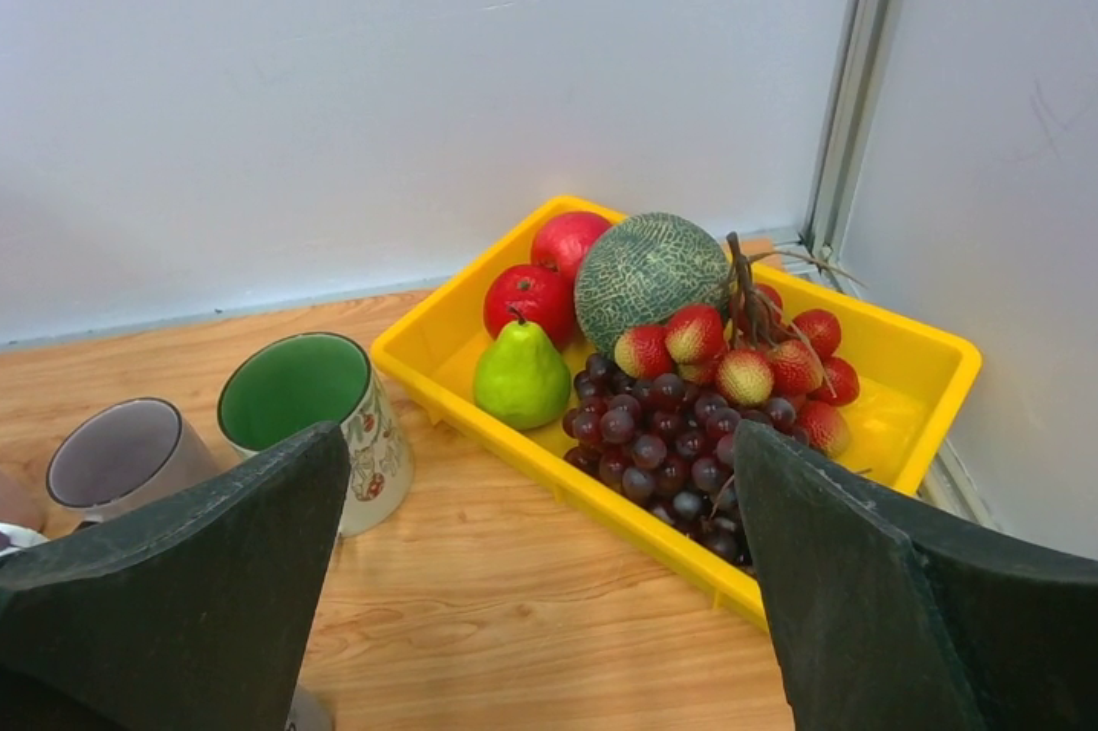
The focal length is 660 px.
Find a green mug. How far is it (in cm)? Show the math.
Pixel: (303, 383)
Opposite edges: (248, 359), (409, 487)
Apparent span = √((409 − 248)² + (487 − 359)²) = 206 px
True span ≈ 14.4 cm
Depth = focal length × true span / apparent span = 660 × 14.4 / 206 = 46.1 cm
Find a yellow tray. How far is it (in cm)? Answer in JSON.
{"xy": [915, 363], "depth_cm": 46.5}
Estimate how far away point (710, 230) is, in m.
0.67
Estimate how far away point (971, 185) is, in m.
0.44
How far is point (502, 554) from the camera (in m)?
0.45
